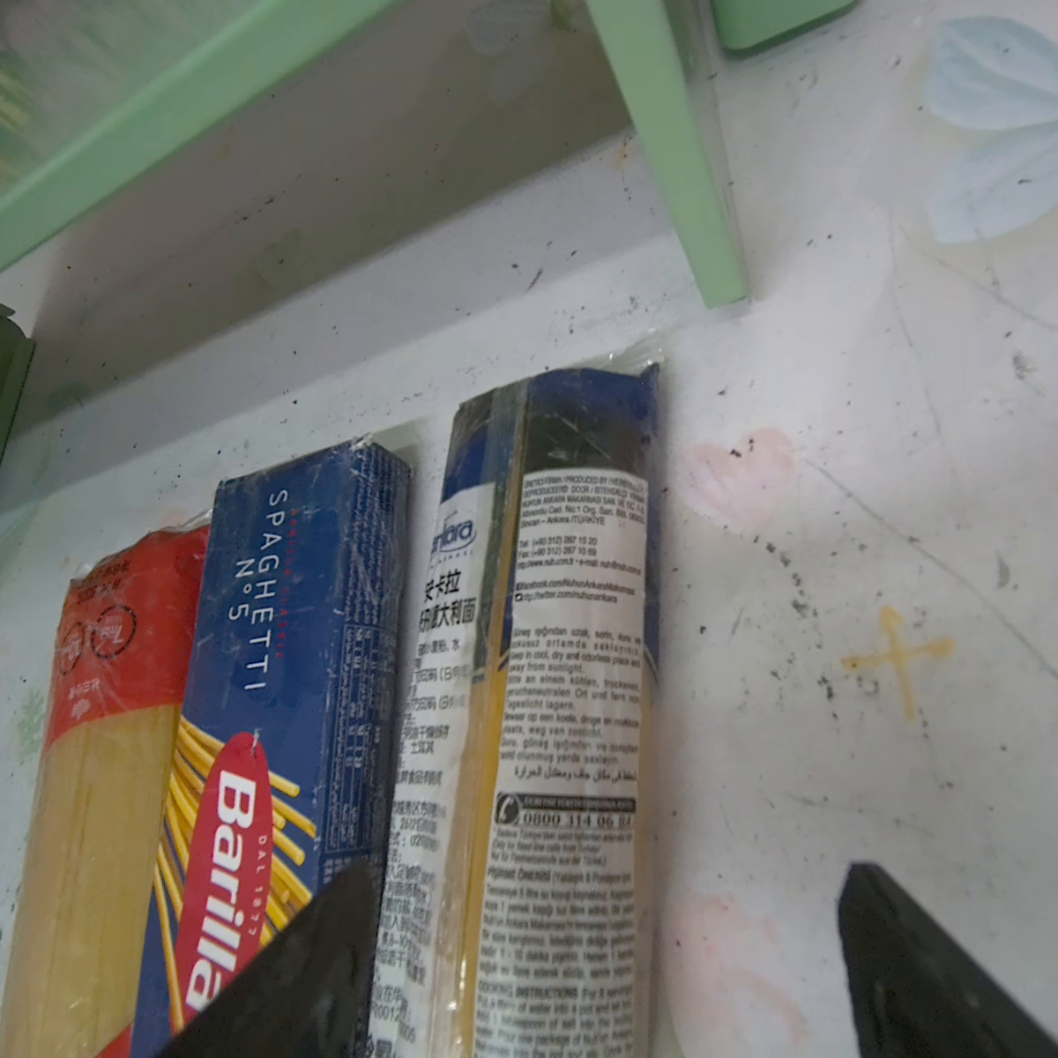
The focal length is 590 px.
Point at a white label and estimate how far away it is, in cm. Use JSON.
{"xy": [556, 949], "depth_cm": 13.3}
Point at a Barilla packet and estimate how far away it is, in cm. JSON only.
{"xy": [286, 729], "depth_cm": 18.6}
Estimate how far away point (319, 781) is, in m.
0.176
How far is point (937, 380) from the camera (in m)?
0.164
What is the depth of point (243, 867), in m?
0.178
